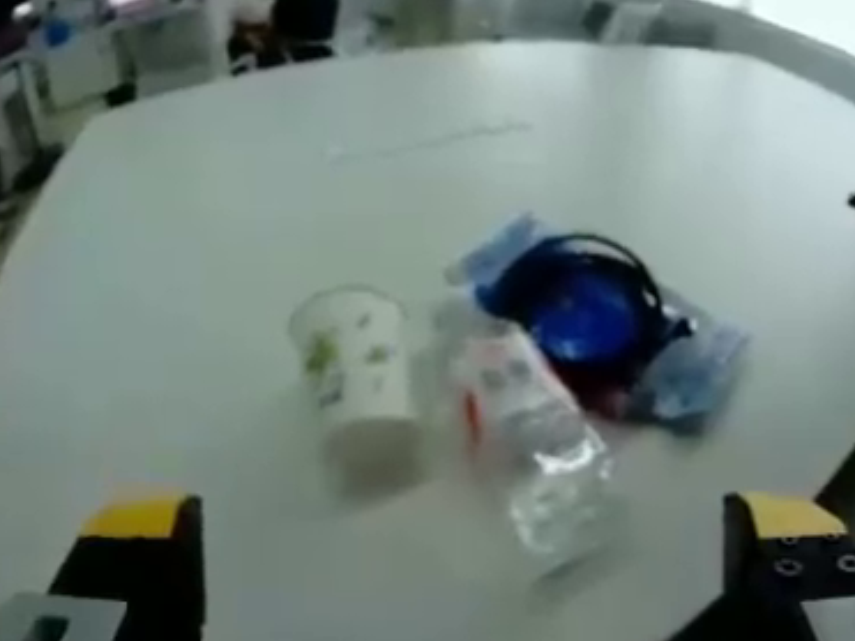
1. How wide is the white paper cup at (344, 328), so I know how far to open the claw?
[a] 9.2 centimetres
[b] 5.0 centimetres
[b]
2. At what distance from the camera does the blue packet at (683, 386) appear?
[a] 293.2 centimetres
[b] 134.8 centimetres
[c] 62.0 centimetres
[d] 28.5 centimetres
[d]
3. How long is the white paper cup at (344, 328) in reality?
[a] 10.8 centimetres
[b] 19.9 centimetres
[a]
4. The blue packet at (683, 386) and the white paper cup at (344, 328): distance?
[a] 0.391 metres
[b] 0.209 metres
[b]
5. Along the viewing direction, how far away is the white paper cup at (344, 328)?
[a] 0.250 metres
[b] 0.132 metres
[a]
